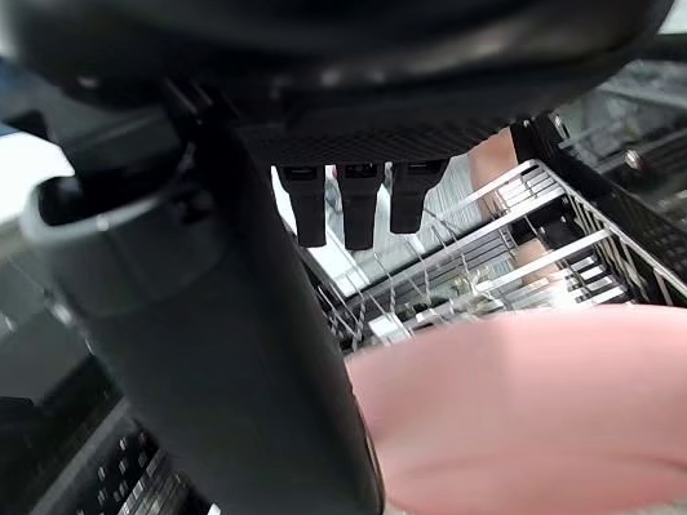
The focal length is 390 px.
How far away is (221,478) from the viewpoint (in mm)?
67

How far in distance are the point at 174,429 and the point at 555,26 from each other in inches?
3.01

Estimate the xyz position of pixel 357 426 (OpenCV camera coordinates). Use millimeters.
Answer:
(3, 34, 75)

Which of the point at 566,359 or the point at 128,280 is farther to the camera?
the point at 566,359

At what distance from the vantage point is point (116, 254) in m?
0.047

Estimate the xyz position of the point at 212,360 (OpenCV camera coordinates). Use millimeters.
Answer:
(-19, 15, 56)

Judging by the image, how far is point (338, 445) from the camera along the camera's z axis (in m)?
0.070

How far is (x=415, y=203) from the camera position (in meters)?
0.131

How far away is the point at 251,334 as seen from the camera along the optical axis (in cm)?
5.6

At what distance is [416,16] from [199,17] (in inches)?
0.90

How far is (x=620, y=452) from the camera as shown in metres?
0.129

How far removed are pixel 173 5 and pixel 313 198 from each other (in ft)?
0.312

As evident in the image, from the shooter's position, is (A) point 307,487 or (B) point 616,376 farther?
(B) point 616,376

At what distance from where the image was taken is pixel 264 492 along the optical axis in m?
0.070

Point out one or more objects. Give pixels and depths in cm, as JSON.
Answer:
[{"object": "cup", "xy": [540, 414], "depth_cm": 12.8}]

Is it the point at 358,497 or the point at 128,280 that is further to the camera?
the point at 358,497

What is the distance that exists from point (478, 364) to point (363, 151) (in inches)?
3.44

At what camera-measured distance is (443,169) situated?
0.116 meters
